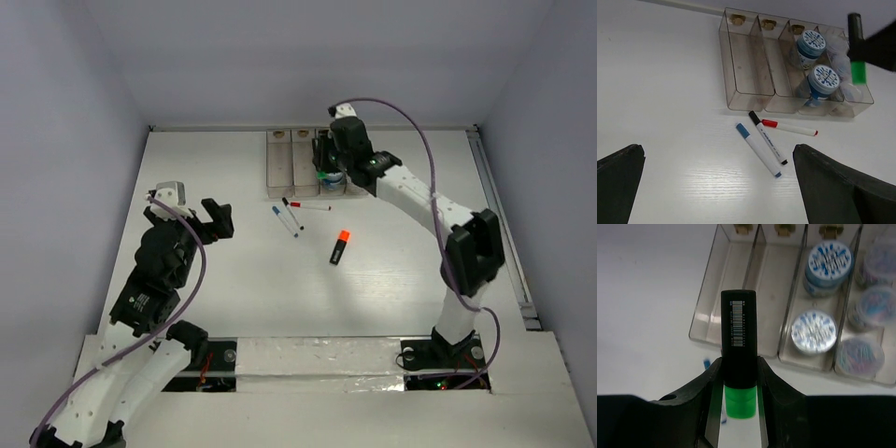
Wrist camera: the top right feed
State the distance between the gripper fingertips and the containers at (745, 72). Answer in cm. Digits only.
43.8

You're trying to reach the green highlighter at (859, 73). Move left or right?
right

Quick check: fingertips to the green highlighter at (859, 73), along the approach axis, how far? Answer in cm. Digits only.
19.6

